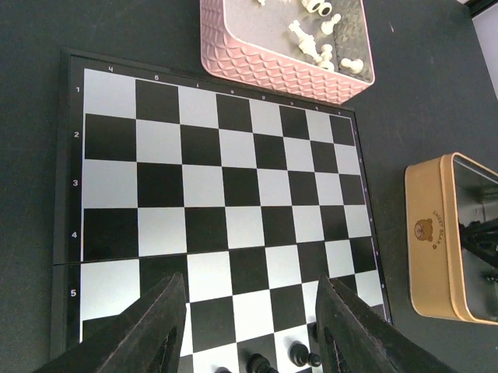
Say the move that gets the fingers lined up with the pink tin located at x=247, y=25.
Left 0.7 centimeters and up 8.8 centimeters

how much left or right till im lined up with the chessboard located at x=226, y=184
Left 2.1 centimeters

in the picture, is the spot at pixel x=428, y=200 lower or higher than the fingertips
Higher

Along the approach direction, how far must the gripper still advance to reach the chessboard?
14.1 centimeters

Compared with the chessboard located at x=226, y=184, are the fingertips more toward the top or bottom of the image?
Bottom

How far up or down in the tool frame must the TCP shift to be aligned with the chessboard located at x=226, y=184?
Down 2.8 centimeters

